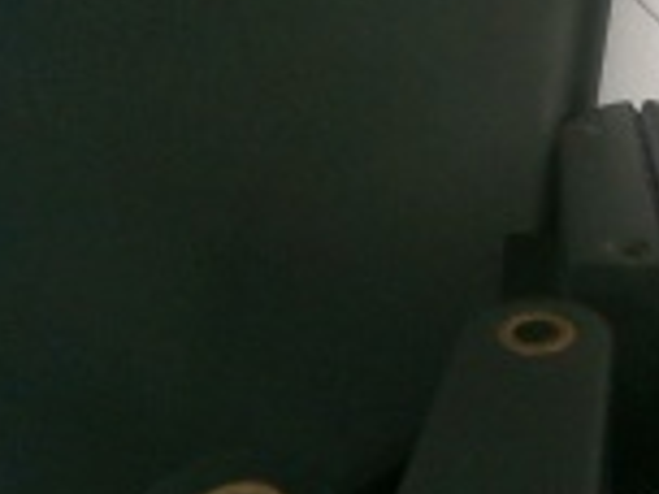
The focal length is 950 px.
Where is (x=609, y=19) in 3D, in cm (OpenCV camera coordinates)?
(3.3, -2.7, 10.7)

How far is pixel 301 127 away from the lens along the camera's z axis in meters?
0.096

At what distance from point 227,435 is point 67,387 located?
17 millimetres

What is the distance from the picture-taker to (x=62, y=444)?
10.3 cm

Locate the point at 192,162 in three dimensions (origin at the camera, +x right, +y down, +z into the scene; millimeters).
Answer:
(-13, -9, 100)

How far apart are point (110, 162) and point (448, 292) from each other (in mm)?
39

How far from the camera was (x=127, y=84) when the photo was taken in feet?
0.396

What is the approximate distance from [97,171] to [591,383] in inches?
2.42

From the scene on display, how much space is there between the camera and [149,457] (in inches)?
3.94

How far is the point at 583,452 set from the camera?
57mm

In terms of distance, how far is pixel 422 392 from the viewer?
92mm

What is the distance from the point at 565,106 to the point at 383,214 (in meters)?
0.021

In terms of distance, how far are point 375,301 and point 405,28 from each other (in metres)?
0.035

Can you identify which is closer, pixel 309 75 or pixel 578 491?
pixel 578 491

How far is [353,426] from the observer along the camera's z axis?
9.4cm

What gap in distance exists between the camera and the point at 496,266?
0.090 meters

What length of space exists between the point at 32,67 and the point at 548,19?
2.55 inches

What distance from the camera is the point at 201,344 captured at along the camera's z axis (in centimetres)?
9.9

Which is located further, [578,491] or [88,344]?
[88,344]

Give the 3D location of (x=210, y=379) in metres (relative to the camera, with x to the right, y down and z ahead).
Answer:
(-0.011, 0.013, 0.098)
